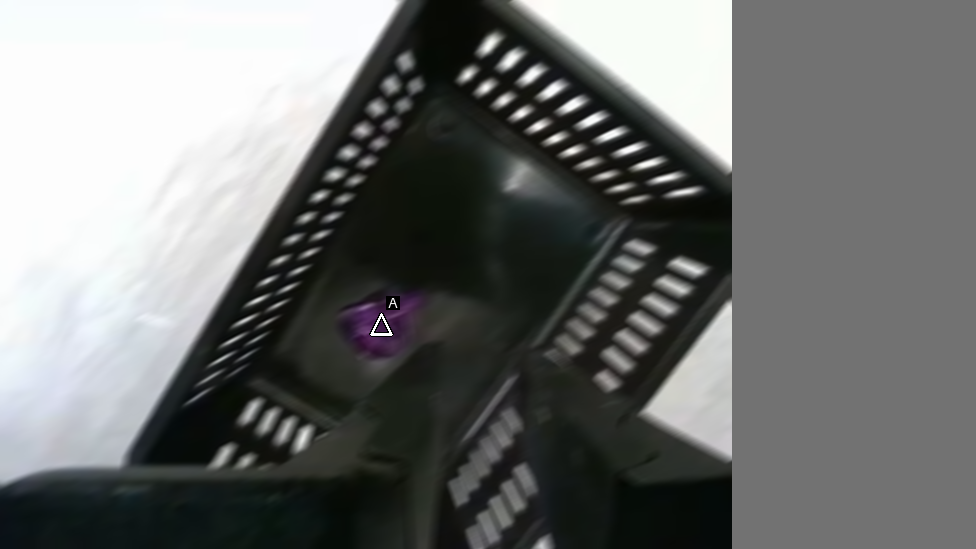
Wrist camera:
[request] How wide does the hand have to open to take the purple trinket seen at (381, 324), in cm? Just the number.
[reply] 2.6
